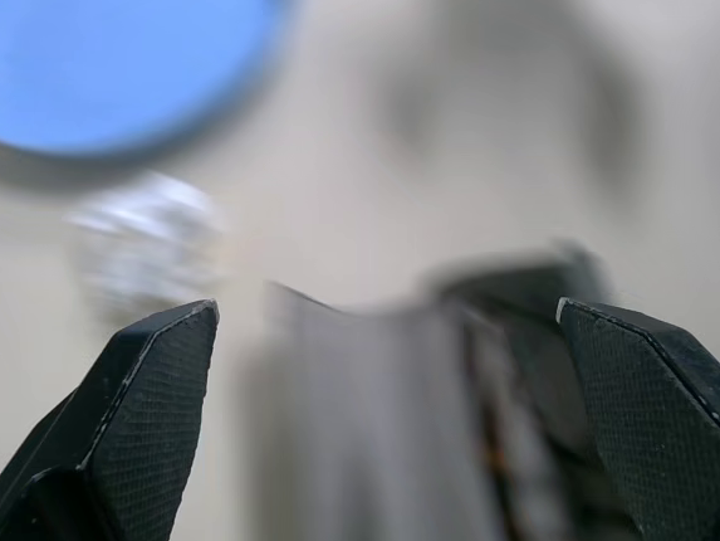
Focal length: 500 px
The range from the camera to the surface at x=642, y=432 is 0.075 meters.
Looking at the surface at x=165, y=184 and the surface at x=353, y=68, the camera sits closer to the surface at x=165, y=184.
The image puts the surface at x=363, y=442 at a depth of 0.173 meters.
